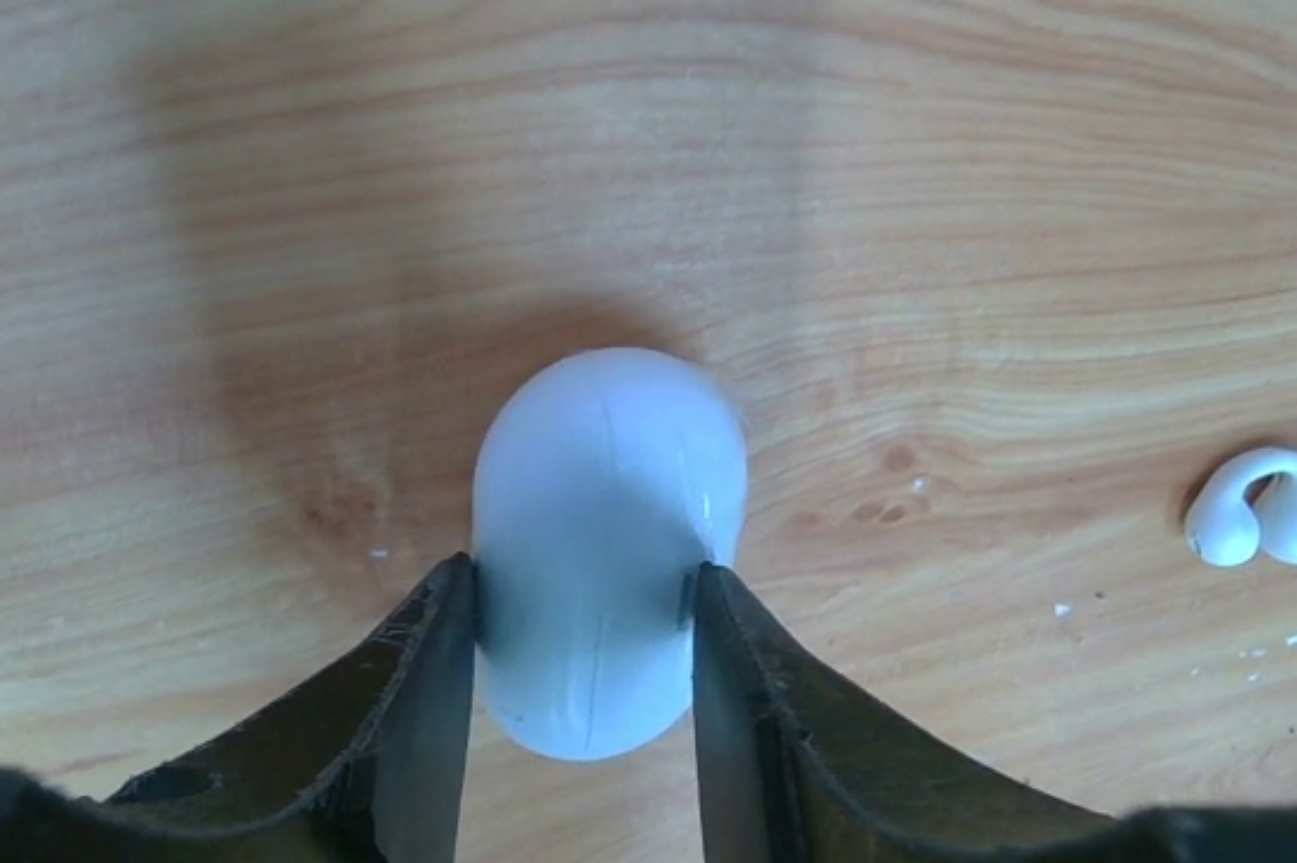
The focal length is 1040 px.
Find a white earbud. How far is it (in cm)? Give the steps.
Pixel: (1283, 526)
Endpoints: (1265, 449), (1265, 552)
Size in pixels = 552 - 449 = 103 px
Real size ≈ 2.0 cm
Distance = focal length · real size / size in pixels = 1040 · 2.0 / 103 = 20.2 cm
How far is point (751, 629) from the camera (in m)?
0.118
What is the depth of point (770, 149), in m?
0.145
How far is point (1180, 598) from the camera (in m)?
0.214
